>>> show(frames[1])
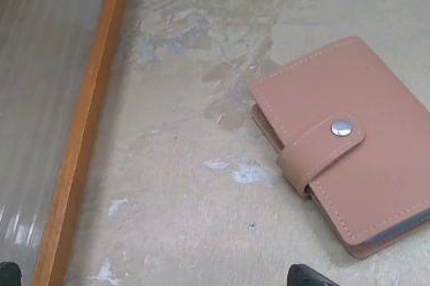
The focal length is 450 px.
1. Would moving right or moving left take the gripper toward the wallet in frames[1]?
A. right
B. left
A
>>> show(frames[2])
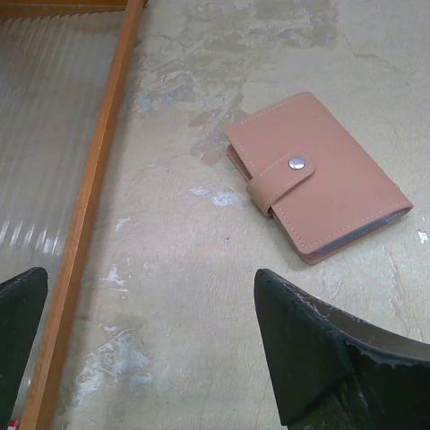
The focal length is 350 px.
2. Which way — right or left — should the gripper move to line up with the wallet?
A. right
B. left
A
